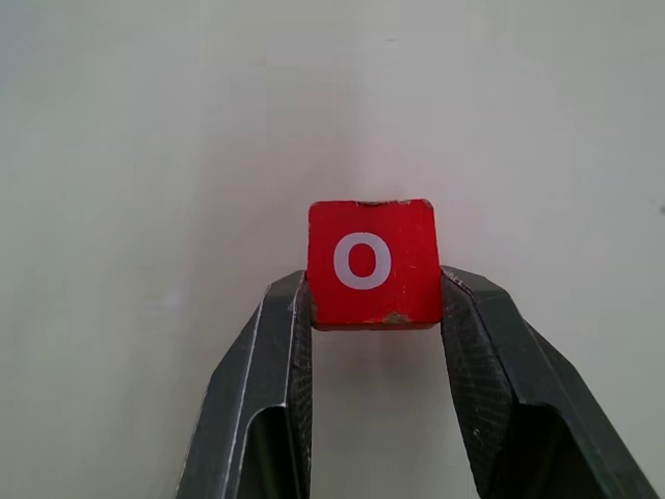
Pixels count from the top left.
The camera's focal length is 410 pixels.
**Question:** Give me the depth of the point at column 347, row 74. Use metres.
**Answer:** 0.133 m

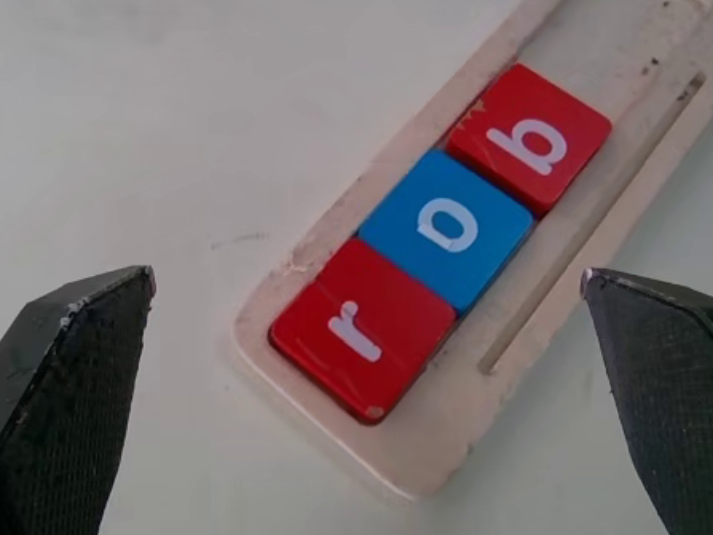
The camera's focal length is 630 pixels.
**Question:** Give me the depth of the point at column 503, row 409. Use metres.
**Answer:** 0.148 m

